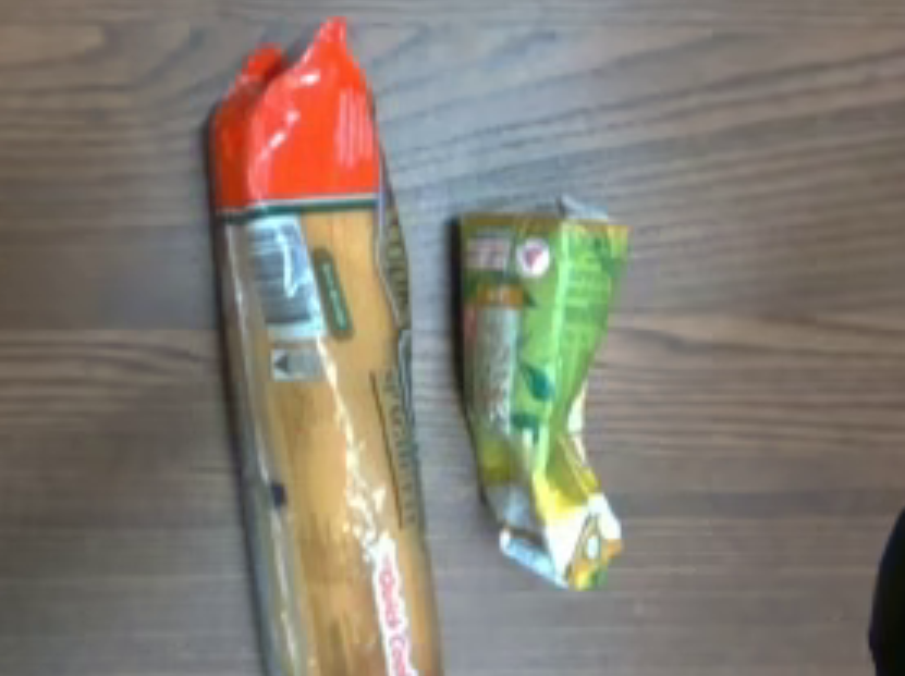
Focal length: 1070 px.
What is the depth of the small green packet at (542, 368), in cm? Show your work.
Actual span ~ 13.1 cm
Edge pixels: (542, 213), (542, 576)
Apparent span = 576 - 213 = 363 px
Distance = focal length * actual span / apparent span = 1070 * 13.1 / 363 = 38.6 cm
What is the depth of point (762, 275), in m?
0.443
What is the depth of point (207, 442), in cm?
42.2
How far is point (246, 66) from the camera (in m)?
0.434
